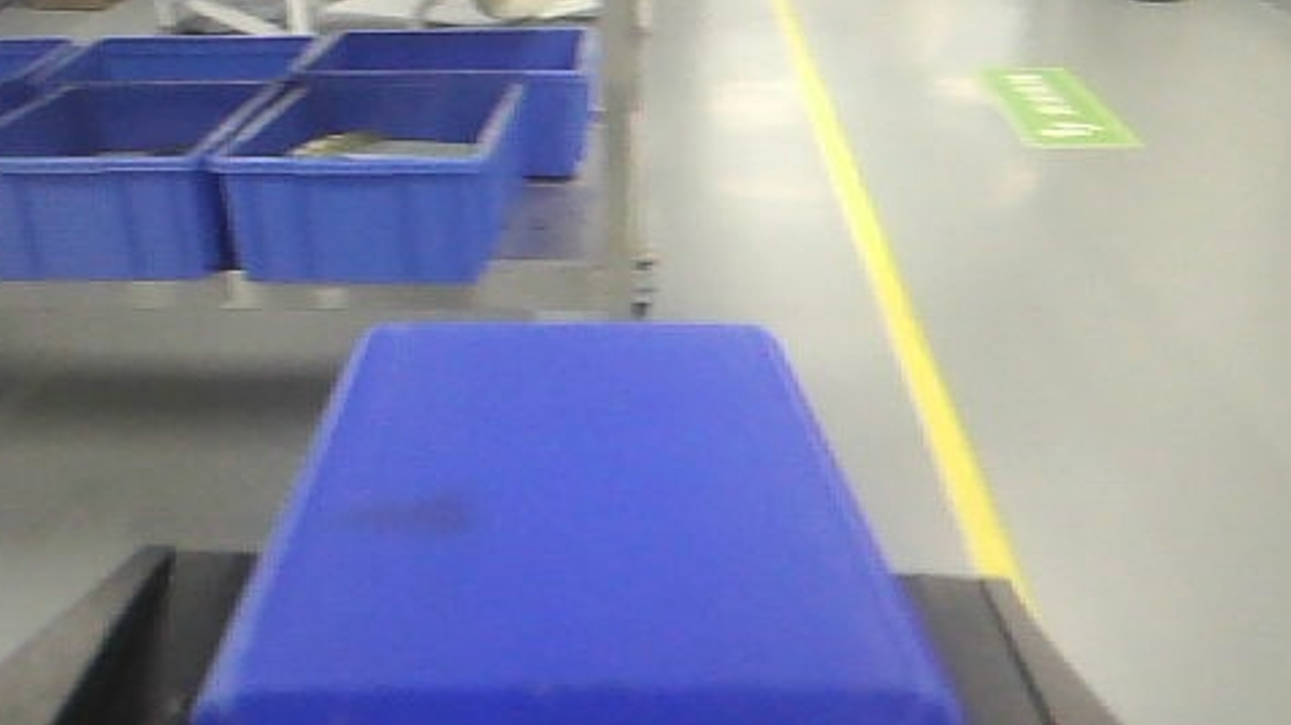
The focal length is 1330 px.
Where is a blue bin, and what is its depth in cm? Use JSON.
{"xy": [575, 707], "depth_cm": 7.5}
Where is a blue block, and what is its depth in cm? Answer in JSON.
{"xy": [87, 182], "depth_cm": 168.8}
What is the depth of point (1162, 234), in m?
2.73
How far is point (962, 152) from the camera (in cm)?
320.2
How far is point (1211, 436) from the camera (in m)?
2.03
